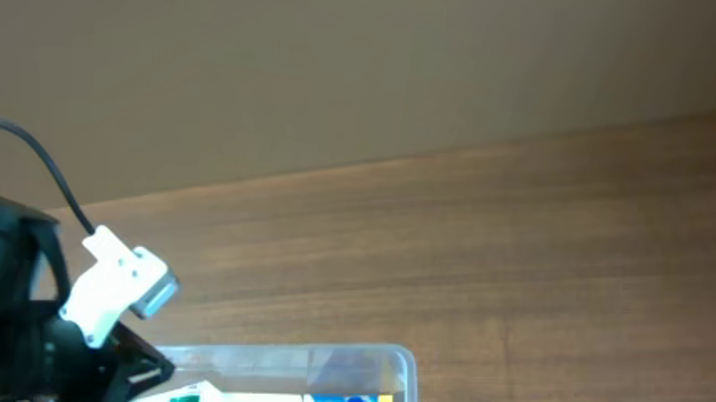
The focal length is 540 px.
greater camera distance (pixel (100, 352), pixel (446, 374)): Pixel (446, 374).
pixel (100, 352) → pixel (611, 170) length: 0.602m.
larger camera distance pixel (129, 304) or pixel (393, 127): Pixel (393, 127).
